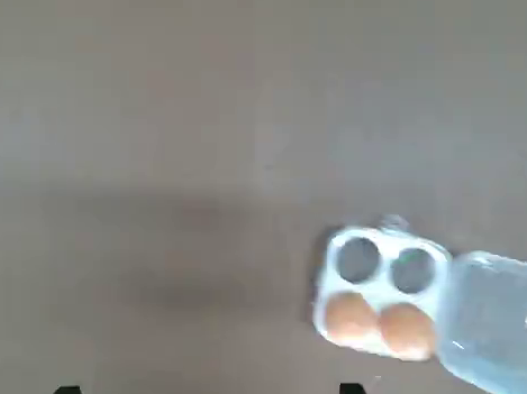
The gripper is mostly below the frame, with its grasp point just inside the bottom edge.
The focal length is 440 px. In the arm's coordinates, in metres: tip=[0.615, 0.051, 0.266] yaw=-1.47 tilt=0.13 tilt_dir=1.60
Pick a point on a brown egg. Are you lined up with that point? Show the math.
Brown egg: pixel (351, 319)
Going straight down, the gripper lands at: (266, 262)
Gap right in the image ~ 0.073 m
Gap up in the image ~ -0.040 m
Image right, in the arm's axes = (cos(yaw), sin(yaw)) = (cos(-1.47), sin(-1.47)) = (0.101, -0.995)
Image up, in the arm's axes = (-sin(yaw), cos(yaw)) = (0.995, 0.101)
Move = gap right * image right + gap up * image up = 0.073 * (0.101, -0.995) + (-0.040) * (0.995, 0.101) = (-0.032, -0.077) m
New position = tip + move = (0.615, 0.051) + (-0.032, -0.077) = (0.583, -0.026) m
Distance to move = sqrt((-0.032)**2 + (-0.077)**2) = 0.083 m
Lined up (within 0.02 m)? 0.083 >= 0.02, so no
